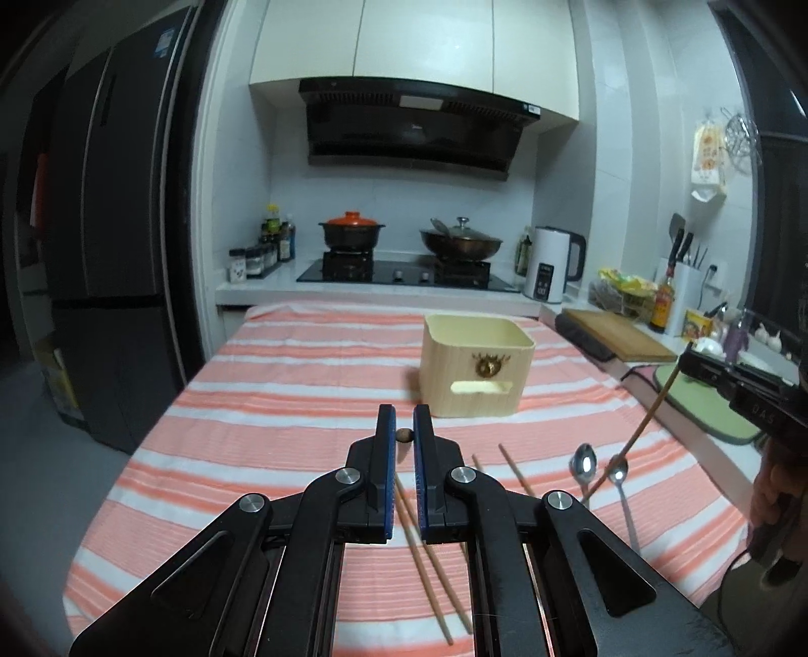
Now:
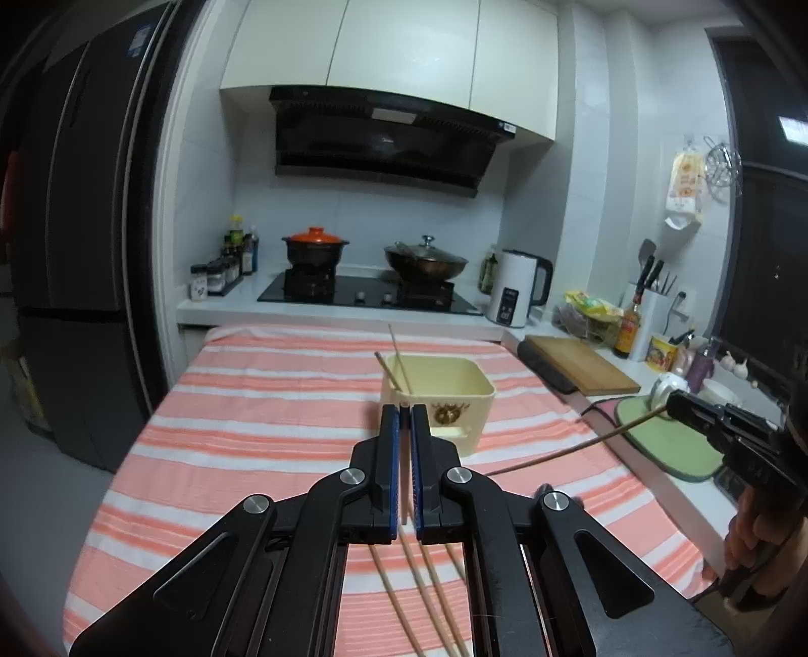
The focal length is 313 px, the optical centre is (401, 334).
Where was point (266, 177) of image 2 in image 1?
[301, 167]
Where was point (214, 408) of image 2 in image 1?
[254, 373]
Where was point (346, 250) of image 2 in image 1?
[382, 233]
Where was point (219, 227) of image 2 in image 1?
[256, 215]
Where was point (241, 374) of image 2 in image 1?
[281, 344]
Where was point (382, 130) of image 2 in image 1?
[411, 118]
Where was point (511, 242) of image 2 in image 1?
[544, 221]
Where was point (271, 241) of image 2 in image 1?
[308, 229]
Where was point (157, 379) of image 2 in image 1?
[196, 360]
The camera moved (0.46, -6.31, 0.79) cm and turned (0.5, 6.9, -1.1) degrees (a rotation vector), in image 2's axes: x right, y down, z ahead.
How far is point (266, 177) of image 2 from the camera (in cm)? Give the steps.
Same point in image 1: (301, 167)
Lens distortion: too large to triangulate
Depth ≈ 115.8 cm
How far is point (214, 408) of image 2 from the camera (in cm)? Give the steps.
Same point in image 1: (254, 373)
Lens distortion: too large to triangulate
Depth ≈ 48.4 cm
